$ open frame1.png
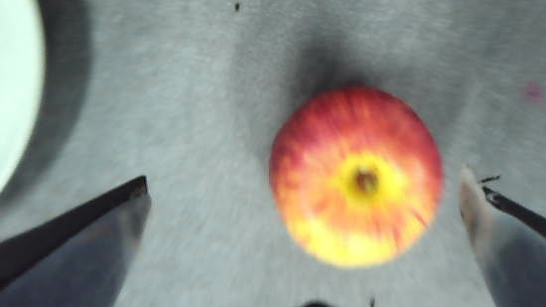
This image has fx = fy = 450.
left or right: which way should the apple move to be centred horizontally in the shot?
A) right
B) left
B
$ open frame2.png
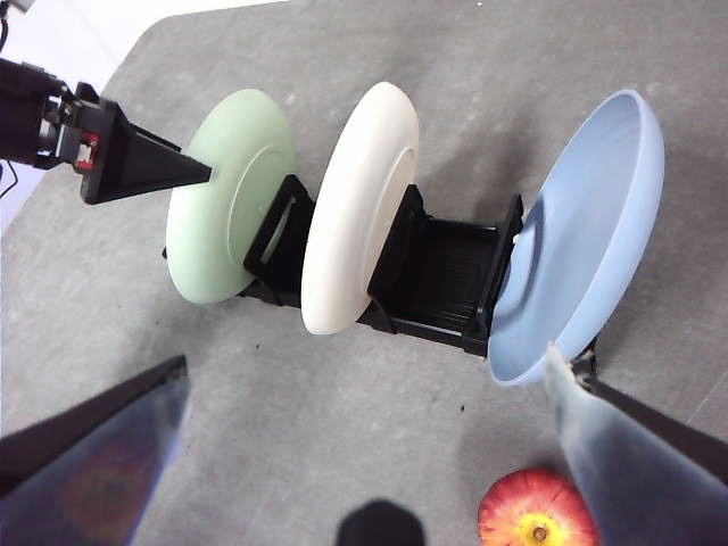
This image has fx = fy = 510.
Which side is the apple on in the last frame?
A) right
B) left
A
